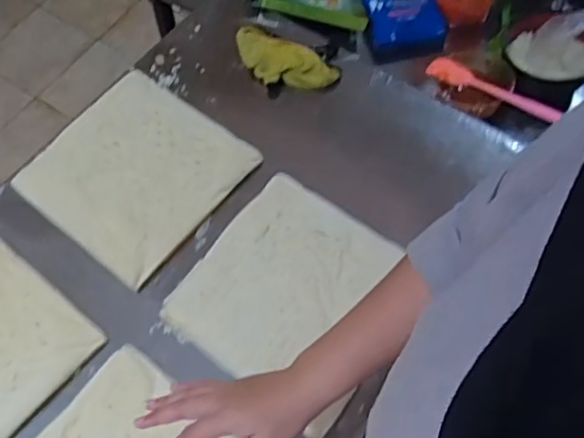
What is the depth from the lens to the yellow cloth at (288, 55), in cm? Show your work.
Edges: (235, 36), (340, 79)
Physical size across the line of sight ≈ 16.5 cm
Size in the image = √((340 - 235)² + (79 - 36)²) = 113 px
Focal length ≈ 590 px
Depth = focal length × physical size / size in the image = 590 × 16.5 / 113 = 86.2 cm
